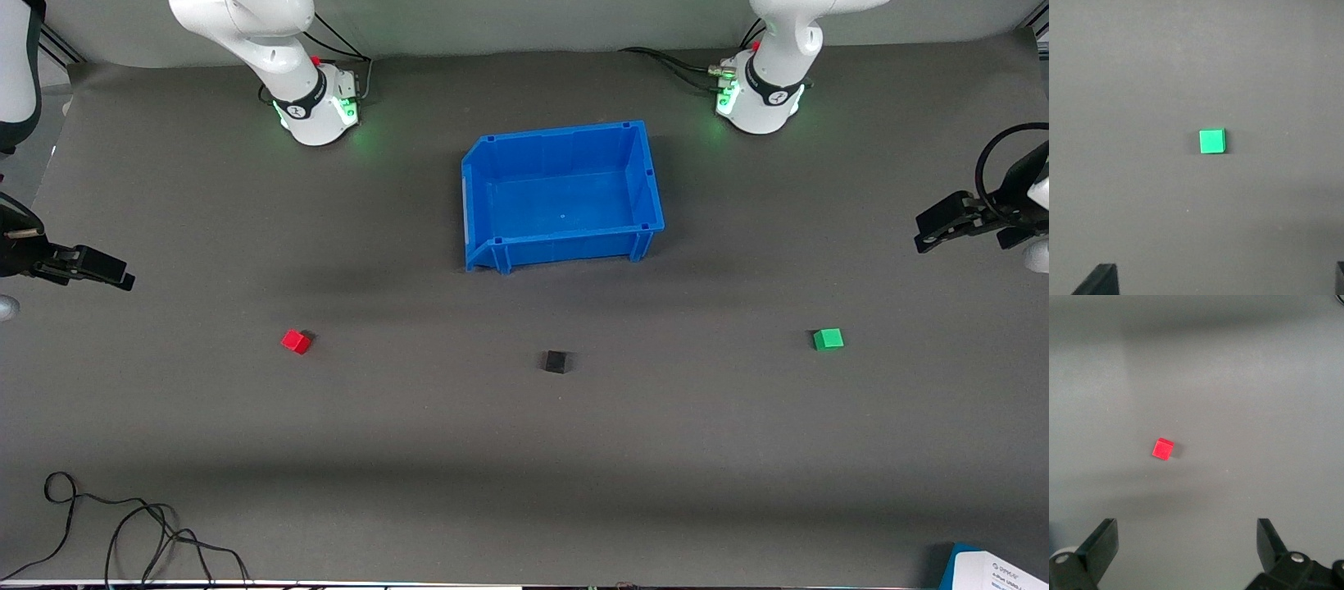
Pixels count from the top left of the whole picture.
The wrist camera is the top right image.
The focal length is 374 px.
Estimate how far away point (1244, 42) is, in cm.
58.5
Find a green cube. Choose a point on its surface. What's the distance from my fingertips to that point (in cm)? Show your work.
Where the fingertips would meet: at (1228, 286), depth ≈ 16.4 cm
Green cube: at (1211, 140), depth ≈ 57.7 cm
Ahead = object depth - fingertip depth = 57.7 - 16.4 = 41.3 cm
Right of the fingertips ≈ -5.1 cm
Down from the fingertips ≈ -7.2 cm
Straight-line distance = √(ahead² + right² + down²) = √(41.3² + (-5.1)² + (-7.2)²) = 42.2 cm
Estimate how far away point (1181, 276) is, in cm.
65.1
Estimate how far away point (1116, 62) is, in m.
0.596
